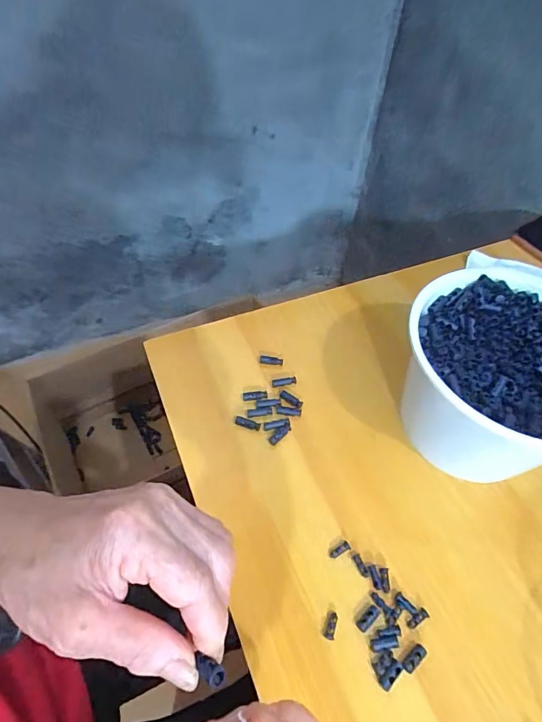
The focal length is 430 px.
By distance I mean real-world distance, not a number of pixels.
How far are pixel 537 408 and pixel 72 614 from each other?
31.8 centimetres

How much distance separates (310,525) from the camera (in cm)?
34.0

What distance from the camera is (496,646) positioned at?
0.297 m

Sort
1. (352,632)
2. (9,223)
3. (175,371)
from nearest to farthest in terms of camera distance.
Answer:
(352,632) < (175,371) < (9,223)

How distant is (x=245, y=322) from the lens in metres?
0.464

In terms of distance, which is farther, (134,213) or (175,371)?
(134,213)

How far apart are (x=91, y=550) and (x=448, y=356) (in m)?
0.273

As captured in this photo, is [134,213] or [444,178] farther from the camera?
[444,178]

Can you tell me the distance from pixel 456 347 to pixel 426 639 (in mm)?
212

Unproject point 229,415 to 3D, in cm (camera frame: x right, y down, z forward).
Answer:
(-3.9, 5.1, 39.7)

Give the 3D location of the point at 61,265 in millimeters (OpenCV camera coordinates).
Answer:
(-444, -202, 901)

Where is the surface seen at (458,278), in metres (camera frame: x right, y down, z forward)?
(0.161, -0.071, 0.365)

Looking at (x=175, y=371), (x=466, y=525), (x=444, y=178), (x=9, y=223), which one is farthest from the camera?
(x=444, y=178)

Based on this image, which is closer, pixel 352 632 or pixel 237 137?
pixel 352 632

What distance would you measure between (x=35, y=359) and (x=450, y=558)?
3.250 feet

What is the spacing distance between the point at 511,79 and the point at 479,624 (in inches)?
35.37

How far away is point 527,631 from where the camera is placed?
30.2 cm

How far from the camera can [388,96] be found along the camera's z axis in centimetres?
81.9

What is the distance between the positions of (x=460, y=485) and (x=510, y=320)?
0.146 m

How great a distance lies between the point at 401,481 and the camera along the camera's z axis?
1.202 feet

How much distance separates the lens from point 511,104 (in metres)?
0.804

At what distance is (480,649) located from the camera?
0.966 ft

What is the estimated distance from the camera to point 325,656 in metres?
0.287
